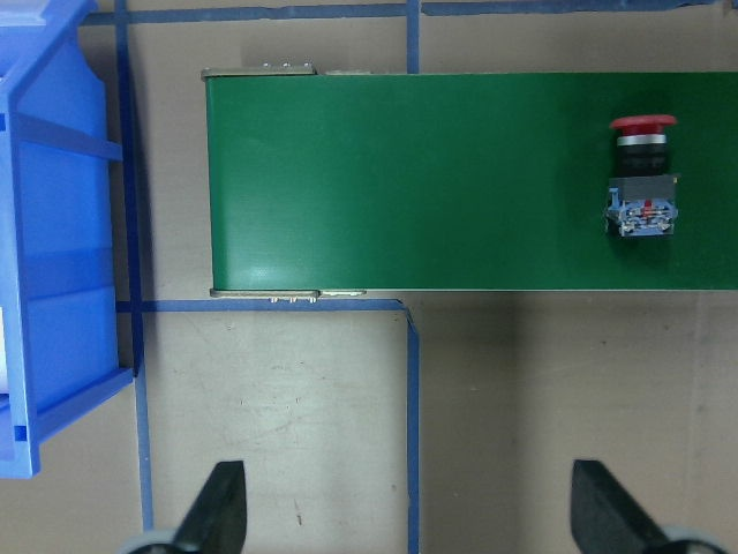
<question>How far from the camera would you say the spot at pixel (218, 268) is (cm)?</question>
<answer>38.7 cm</answer>
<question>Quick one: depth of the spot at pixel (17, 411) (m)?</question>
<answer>0.331 m</answer>
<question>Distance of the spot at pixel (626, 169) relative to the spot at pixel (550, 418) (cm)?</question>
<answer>21.9 cm</answer>
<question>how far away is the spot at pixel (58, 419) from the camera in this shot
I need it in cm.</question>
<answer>36.4 cm</answer>
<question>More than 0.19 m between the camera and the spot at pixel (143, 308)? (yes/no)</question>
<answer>Yes</answer>
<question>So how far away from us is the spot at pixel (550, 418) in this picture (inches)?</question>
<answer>18.2 in</answer>
